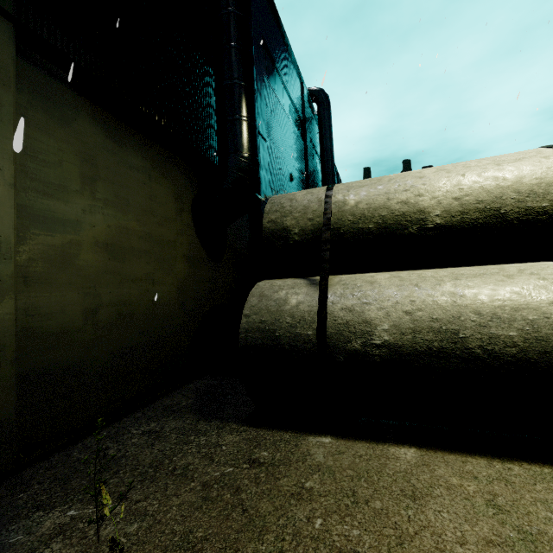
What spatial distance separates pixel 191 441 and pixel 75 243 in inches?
123

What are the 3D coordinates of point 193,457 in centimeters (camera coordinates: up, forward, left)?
(-200, 306, 92)

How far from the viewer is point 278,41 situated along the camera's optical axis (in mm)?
13930

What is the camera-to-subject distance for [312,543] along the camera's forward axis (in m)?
1.96

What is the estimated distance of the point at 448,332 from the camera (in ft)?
9.78

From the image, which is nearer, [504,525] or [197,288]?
[504,525]

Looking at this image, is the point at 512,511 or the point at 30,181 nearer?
the point at 512,511

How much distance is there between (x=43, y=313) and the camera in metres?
3.49

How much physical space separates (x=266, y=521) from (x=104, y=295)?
371 cm

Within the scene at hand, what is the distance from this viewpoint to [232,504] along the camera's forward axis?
236 cm

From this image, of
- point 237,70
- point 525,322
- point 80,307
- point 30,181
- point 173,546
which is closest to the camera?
point 173,546

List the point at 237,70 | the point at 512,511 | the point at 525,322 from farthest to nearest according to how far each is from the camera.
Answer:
1. the point at 237,70
2. the point at 525,322
3. the point at 512,511

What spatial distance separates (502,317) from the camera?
2873 millimetres

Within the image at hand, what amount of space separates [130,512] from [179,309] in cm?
383

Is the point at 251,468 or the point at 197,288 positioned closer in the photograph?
the point at 251,468

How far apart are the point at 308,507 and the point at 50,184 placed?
15.5 ft

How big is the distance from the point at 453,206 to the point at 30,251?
18.2 ft

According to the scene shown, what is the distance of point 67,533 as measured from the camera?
214 centimetres

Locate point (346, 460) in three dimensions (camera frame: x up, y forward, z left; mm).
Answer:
(-1908, 2859, -719)

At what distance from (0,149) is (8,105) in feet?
1.79

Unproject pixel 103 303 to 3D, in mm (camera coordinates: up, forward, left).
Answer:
(-418, 4246, 2660)

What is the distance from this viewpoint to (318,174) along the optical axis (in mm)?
21719

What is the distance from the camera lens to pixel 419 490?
7.88ft
